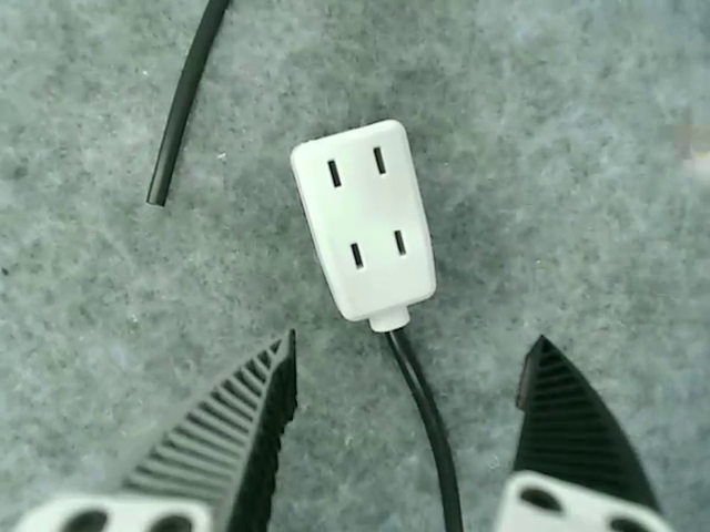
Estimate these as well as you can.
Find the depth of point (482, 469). ~15.9 cm
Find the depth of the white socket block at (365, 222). ~12.9 cm
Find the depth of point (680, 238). ~16.5 cm
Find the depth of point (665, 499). ~16.8 cm
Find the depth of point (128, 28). ~14.2 cm
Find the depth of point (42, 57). ~13.9 cm
